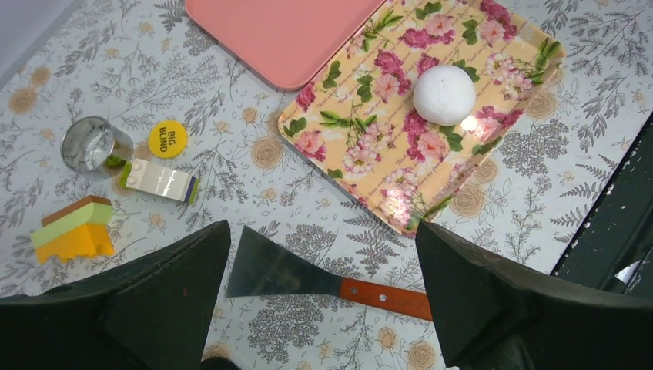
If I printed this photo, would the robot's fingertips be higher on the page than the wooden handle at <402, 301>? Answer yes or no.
Yes
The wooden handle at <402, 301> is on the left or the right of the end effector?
Right
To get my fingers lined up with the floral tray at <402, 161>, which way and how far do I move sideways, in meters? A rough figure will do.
Right: 0.09 m
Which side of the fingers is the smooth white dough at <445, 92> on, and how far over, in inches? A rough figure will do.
Right: 5 in
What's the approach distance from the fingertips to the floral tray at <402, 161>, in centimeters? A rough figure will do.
19 cm
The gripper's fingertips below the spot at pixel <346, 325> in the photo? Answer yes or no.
No
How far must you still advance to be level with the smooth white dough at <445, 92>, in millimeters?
226 mm
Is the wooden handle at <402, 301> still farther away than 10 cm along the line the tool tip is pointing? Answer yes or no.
No
